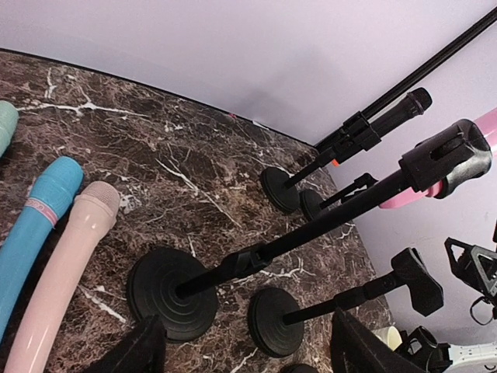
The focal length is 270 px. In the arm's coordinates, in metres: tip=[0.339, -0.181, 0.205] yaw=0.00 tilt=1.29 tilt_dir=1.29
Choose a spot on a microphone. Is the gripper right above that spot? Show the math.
Microphone: pixel (92, 217)
Going straight down, the gripper lands at: (109, 351)
Error right in the image: about -0.058 m
Error up in the image: about 0.110 m
Image right, in the arm's axes = (cos(yaw), sin(yaw)) = (cos(0.00), sin(0.00)) = (1.000, 0.000)
Image up, in the arm's axes = (-sin(yaw), cos(yaw)) = (0.000, 1.000)
Move = error right * image right + error up * image up = -0.058 * (1.000, 0.000) + 0.110 * (0.000, 1.000) = (-0.058, 0.110) m
Goal = tip + move = (0.339, -0.181) + (-0.058, 0.110) = (0.281, -0.071) m
Length of the move = sqrt((-0.058)^2 + 0.110^2) = 0.124 m
Lined up (within 0.02 m)? 0.124 >= 0.02, so no
